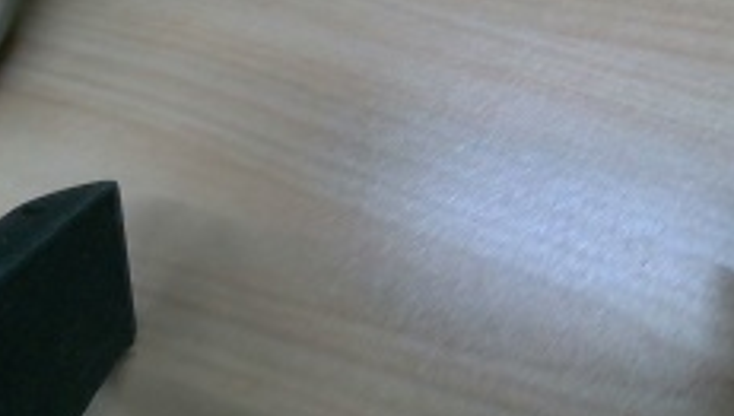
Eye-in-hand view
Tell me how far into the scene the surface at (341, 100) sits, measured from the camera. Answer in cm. Approximately 6.1 cm.
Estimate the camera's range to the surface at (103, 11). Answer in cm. Looks like 6.7 cm.
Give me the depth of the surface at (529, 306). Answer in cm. The camera is 5.3 cm from the surface at (529, 306).
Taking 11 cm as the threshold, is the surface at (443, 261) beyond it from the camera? No
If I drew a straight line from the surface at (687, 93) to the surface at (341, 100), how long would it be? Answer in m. I'd say 0.031 m.
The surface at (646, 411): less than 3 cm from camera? No
